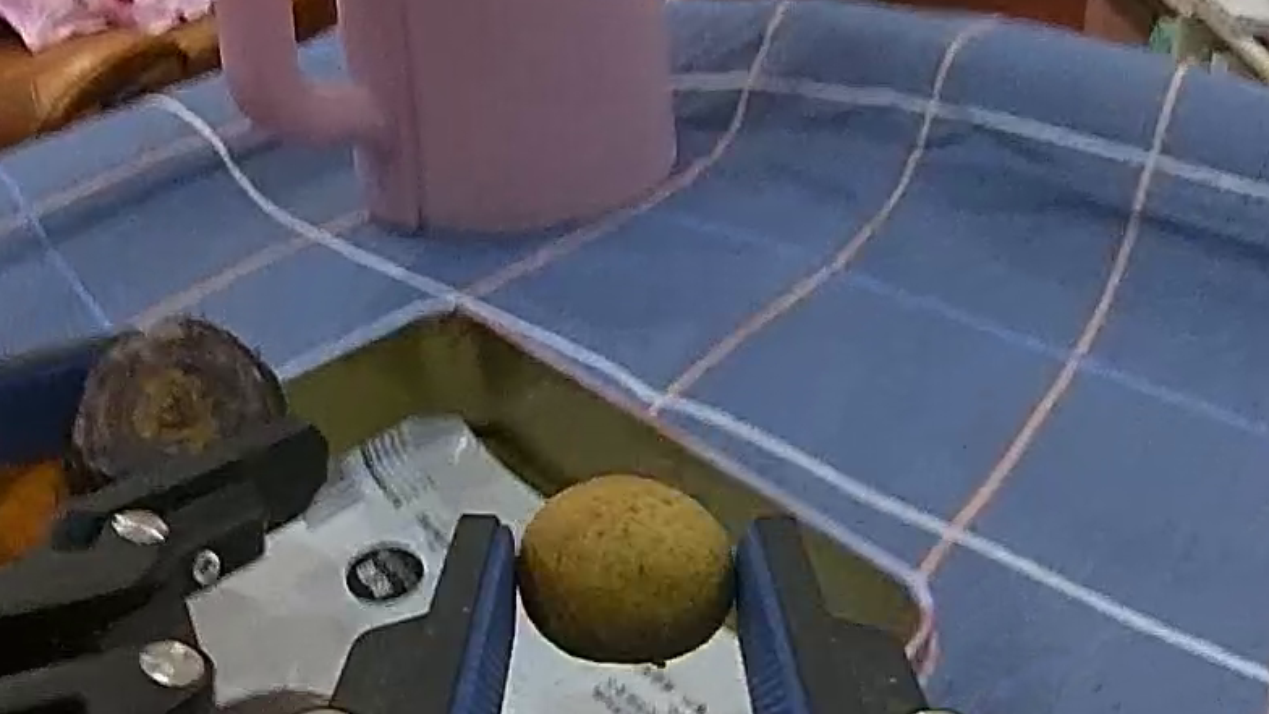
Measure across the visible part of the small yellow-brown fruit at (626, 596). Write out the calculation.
Real span ~ 2.4 cm
Edge pixels: (626, 473), (626, 666)
Span in the image = 666 - 473 = 193 px
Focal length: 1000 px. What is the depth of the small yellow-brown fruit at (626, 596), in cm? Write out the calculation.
Depth = focal length * real span / span in the image = 1000 * 2.4 / 193 = 12.4 cm
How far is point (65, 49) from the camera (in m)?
1.842
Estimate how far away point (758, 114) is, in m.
0.419
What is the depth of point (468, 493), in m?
0.248
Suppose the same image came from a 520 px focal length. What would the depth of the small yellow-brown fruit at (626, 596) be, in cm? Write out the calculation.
Depth = focal length * real span / span in the image = 520 * 2.4 / 193 = 6.5 cm
